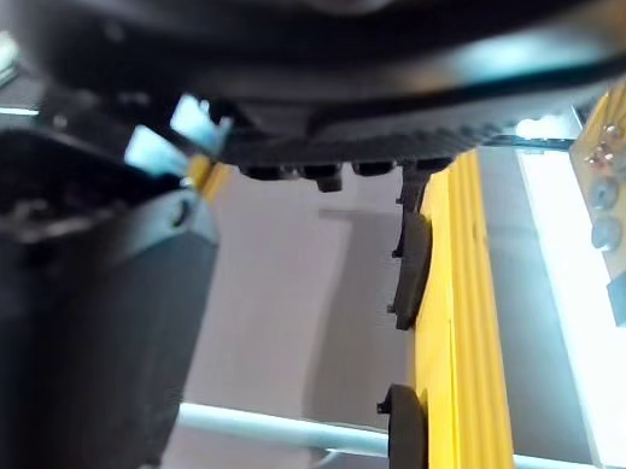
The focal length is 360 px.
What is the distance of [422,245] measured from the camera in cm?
53.1

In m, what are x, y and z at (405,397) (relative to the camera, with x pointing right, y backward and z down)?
(0.111, -0.439, 0.195)

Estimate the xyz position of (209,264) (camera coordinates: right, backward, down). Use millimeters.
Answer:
(-24, -84, 7)

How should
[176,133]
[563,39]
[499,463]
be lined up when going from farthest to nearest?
[499,463] > [176,133] > [563,39]

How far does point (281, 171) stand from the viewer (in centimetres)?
10.9

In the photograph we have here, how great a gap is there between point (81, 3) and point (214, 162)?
0.124ft

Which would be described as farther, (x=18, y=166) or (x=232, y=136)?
(x=232, y=136)

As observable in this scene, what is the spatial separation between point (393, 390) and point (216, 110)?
0.458 meters

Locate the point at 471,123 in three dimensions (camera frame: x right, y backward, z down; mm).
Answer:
(27, -64, -19)

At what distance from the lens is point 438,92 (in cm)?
5.5

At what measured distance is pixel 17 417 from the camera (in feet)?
0.167

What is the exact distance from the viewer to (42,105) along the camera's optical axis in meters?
0.063

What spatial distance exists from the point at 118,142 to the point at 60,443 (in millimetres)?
49

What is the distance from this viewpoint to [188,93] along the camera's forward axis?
5.7 centimetres

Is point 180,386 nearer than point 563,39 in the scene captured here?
No

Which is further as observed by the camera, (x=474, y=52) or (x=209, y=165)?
(x=209, y=165)

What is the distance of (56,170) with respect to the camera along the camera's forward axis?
0.179 ft

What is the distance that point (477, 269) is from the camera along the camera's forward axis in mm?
375

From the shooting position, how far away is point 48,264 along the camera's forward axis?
48mm

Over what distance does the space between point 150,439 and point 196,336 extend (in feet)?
0.075

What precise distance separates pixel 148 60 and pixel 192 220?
30 mm

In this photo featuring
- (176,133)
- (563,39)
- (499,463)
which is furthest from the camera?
(499,463)
